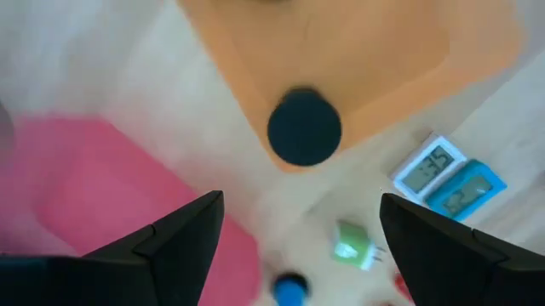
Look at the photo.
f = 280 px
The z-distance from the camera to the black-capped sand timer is 170 millimeters.
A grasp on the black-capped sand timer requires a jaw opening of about 45 millimeters.
